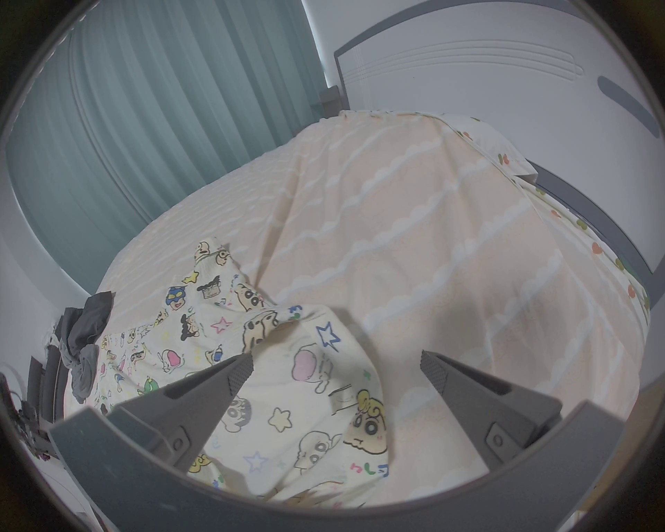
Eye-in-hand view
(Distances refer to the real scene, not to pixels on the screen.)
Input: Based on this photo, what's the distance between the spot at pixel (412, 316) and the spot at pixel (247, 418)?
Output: 180 millimetres
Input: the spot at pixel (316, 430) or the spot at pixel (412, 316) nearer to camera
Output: the spot at pixel (316, 430)
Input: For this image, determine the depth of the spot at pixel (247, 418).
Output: 124 millimetres
